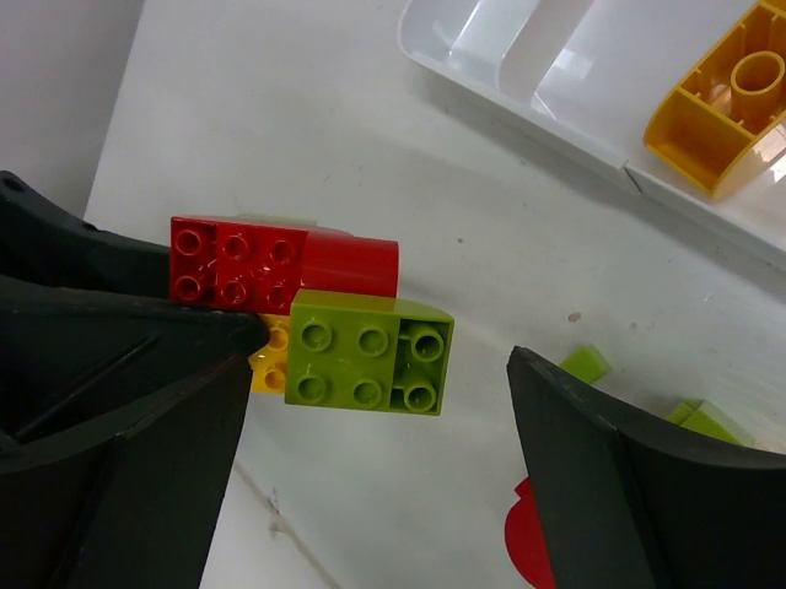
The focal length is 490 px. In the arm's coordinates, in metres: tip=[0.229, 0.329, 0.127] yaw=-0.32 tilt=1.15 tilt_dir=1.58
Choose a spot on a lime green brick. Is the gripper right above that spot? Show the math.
Lime green brick: at (364, 352)
Going straight down, the gripper lands at: (378, 360)
Offset right in the image ≈ 0.006 m (as if seen from straight overhead; perspective puts the point's pixel left of the landing spot)
Offset up in the image ≈ 0.001 m
Image right, in the arm's axes = (cos(yaw), sin(yaw)) = (cos(-0.32), sin(-0.32)) = (0.949, -0.315)
Image up, in the arm's axes = (-sin(yaw), cos(yaw)) = (0.315, 0.949)
Move = offset right × image right + offset up × image up = 0.006 × (0.949, -0.315) + 0.001 × (0.315, 0.949) = (0.006, -0.001) m
Target = tip + move = (0.229, 0.329) + (0.006, -0.001) = (0.235, 0.328) m
Length of the move = √(0.006² + (-0.001)²) = 0.006 m
Lined up (within 0.02 m)? 0.006 < 0.02, so yes
